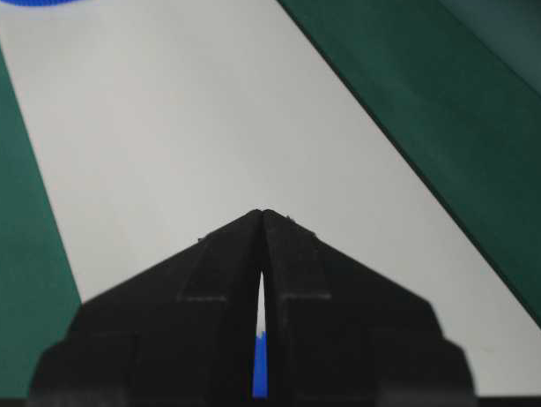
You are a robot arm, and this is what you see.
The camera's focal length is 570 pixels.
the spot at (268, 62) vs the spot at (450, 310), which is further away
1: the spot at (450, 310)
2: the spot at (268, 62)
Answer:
2
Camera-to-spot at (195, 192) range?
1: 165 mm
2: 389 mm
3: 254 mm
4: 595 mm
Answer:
2
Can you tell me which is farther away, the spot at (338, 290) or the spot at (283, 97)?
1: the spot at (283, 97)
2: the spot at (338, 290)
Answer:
1
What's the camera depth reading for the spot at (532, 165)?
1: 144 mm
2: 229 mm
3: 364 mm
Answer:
3
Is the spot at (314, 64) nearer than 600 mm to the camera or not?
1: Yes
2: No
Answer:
1
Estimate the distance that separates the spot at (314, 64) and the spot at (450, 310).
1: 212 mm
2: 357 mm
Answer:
1
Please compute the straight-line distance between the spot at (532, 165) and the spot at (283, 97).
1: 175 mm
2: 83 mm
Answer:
1
